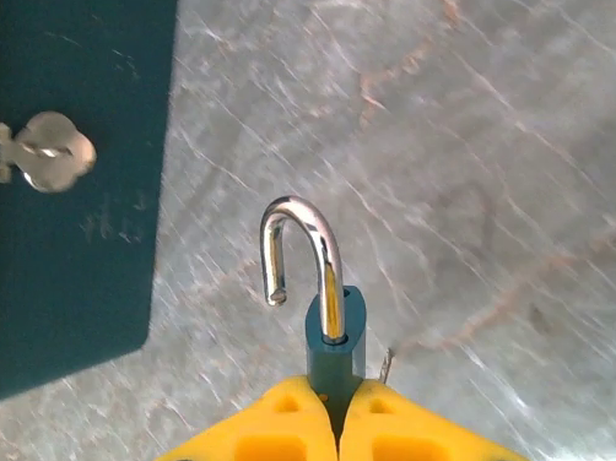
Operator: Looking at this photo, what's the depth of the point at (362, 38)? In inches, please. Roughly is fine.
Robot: 5 in
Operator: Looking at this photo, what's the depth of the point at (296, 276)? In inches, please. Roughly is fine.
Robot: 6 in
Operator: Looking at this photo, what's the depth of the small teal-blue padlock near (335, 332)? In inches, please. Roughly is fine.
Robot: 3 in
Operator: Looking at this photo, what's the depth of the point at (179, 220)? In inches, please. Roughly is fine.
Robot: 7 in
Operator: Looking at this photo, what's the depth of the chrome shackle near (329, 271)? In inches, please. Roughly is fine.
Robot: 3 in
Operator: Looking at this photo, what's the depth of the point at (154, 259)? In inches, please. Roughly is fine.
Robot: 8 in
